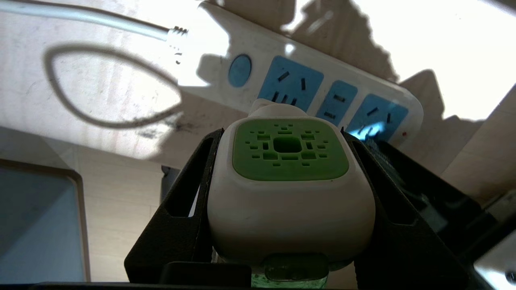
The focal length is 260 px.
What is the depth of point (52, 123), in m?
0.195
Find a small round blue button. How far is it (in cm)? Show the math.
Pixel: (240, 65)
Endpoints: (235, 87), (244, 54)
Span in the image = √((244 − 235)² + (87 − 54)²) = 34 px
True span ≈ 2.0 cm
Depth = focal length × true span / span in the image = 260 × 2.0 / 34 = 15.3 cm
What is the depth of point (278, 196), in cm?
7.1
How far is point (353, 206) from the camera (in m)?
0.072
